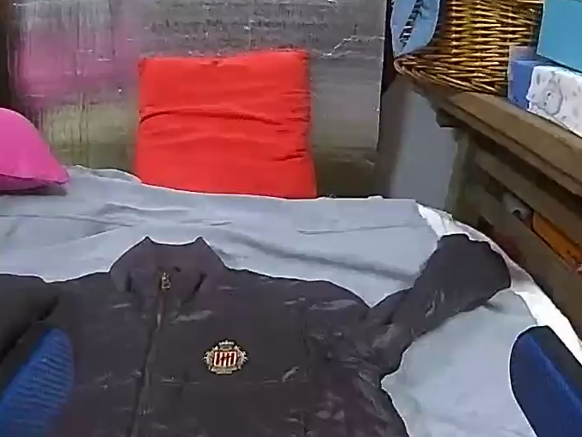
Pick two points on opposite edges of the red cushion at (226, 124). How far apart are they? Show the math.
Real size ≈ 40.0 cm
Edges: (138, 124), (309, 124)
Size in pixels = 309 − 138 = 171 px
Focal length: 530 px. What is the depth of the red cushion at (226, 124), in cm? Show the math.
Distance from the camera = focal length × real size / size in pixels = 530 × 40.0 / 171 = 124.0 cm
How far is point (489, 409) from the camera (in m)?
0.508
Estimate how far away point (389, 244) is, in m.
0.873
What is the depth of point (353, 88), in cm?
132.1
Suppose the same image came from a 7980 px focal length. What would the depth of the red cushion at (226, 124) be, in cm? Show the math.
Distance from the camera = focal length × real size / size in pixels = 7980 × 40.0 / 171 = 1866.7 cm
